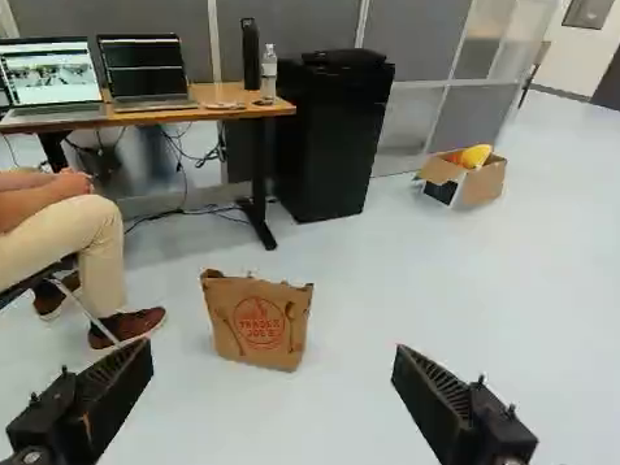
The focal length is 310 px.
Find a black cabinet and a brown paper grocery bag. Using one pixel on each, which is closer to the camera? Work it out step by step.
Black cabinet: at (333, 137), depth ~ 161.6 cm
Brown paper grocery bag: at (258, 324), depth ~ 106.2 cm
Compare the depths: 106.2 < 161.6
Closer to the camera: brown paper grocery bag
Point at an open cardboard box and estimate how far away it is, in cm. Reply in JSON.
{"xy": [477, 187], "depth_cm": 201.4}
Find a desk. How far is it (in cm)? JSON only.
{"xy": [156, 117], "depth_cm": 103.7}
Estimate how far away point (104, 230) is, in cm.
88.2
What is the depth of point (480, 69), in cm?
217.3
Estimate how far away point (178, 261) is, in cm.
161.3
